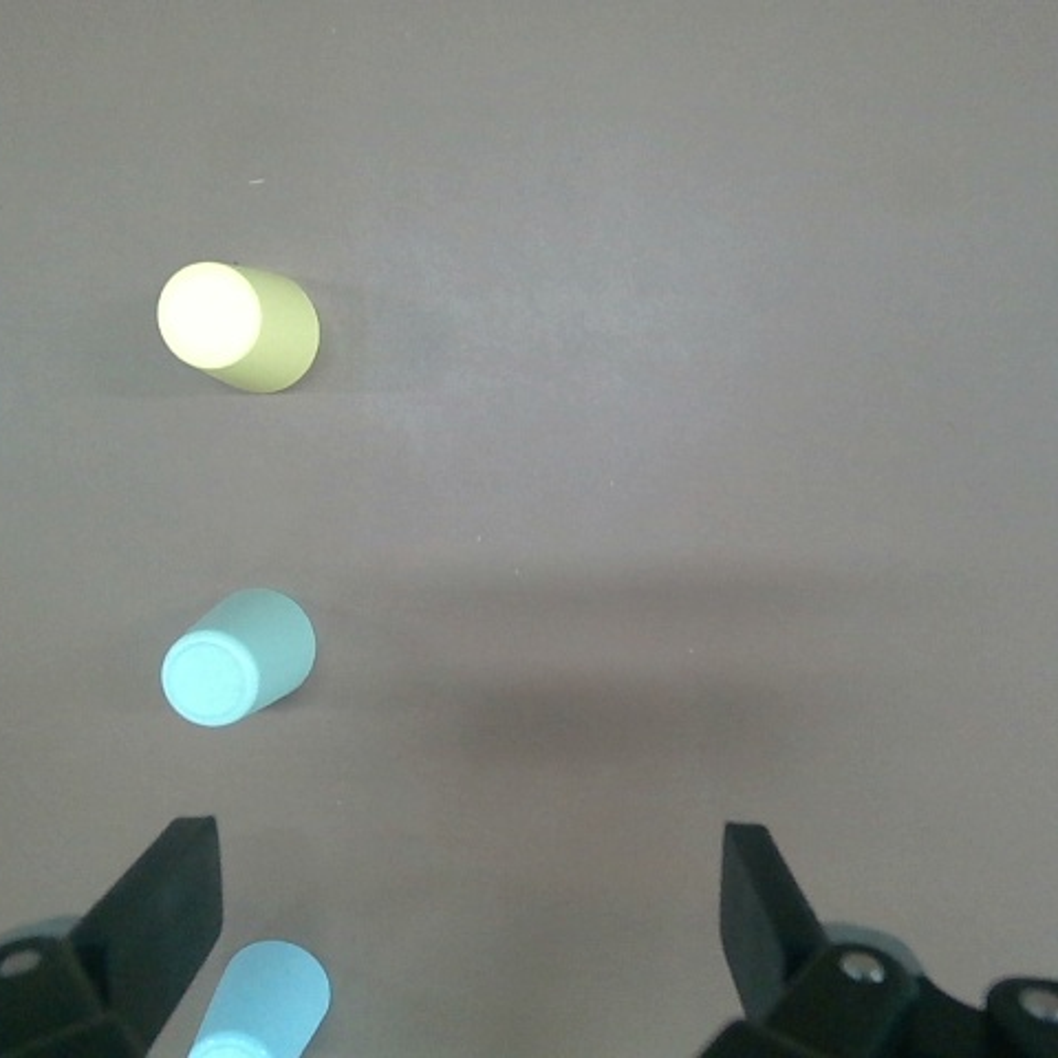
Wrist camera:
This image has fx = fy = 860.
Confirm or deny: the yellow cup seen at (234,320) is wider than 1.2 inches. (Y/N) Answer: Y
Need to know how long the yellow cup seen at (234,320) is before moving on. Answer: 3.9 inches
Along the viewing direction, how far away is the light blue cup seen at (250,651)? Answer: 18.9 inches
